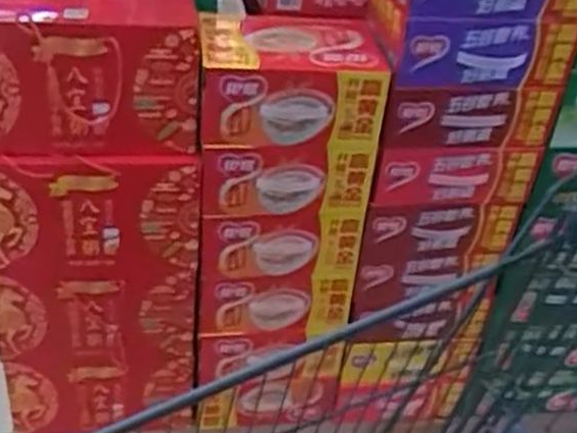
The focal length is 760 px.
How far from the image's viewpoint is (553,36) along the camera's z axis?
3.770 ft

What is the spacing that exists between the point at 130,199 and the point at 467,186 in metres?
0.556

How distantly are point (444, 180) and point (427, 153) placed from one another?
0.061m

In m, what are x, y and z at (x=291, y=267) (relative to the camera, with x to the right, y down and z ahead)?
(0.004, 0.089, 1.318)

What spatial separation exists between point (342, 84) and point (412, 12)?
0.141 meters

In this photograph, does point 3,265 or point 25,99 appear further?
point 3,265

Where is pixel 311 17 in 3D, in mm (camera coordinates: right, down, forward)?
(37, -325, 1266)

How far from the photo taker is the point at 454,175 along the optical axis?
1.267 metres

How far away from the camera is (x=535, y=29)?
1.122m

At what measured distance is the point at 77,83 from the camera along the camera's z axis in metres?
1.075

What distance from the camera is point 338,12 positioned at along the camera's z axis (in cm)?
127.7

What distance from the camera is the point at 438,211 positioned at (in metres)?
1.304

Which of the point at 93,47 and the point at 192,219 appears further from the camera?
the point at 192,219

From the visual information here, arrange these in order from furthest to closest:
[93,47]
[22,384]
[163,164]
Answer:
[22,384] → [163,164] → [93,47]

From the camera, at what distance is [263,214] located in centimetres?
124.1

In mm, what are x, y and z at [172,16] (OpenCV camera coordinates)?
(-176, -301, 1158)

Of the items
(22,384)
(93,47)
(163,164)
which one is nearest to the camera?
(93,47)

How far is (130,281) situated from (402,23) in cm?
59.9

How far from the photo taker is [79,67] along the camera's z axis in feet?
3.497

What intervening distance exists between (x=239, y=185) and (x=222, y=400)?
49.7 centimetres

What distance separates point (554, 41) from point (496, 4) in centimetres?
12.1

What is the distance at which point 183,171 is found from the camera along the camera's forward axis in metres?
1.174
